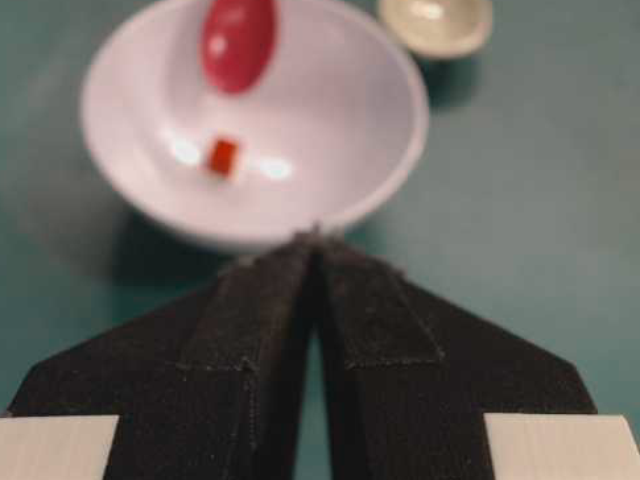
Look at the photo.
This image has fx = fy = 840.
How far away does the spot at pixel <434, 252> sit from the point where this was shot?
328 millimetres
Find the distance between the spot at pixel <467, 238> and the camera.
334 millimetres
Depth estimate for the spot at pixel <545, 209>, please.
348 millimetres
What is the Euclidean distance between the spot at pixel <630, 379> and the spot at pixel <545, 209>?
79 millimetres
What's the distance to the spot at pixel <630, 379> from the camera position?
303 millimetres
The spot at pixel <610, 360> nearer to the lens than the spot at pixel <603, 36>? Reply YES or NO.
YES
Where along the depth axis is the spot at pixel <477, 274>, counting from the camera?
323 millimetres
